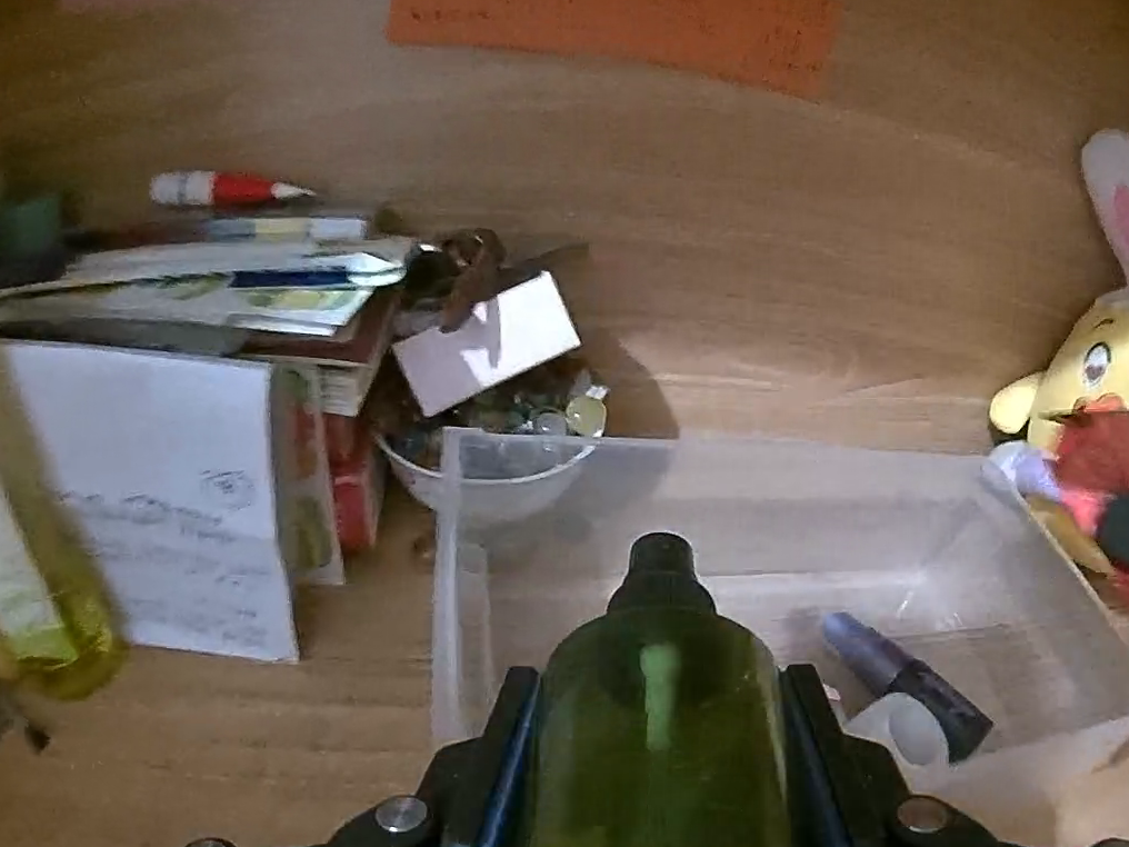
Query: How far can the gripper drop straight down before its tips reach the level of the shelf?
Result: Roughly 11.7 centimetres.
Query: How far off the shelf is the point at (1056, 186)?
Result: Roughly 20.9 centimetres.
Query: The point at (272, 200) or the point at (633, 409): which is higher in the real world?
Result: The point at (272, 200).
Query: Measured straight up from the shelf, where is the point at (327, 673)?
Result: Roughly 0.0 centimetres.
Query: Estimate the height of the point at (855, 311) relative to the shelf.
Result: Roughly 9.6 centimetres.
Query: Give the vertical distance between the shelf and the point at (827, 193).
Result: Roughly 16.3 centimetres.
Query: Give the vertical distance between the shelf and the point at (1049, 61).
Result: Roughly 28.4 centimetres.
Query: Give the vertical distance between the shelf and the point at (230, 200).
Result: Roughly 14.6 centimetres.
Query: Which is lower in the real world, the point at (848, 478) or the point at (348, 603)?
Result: The point at (348, 603).
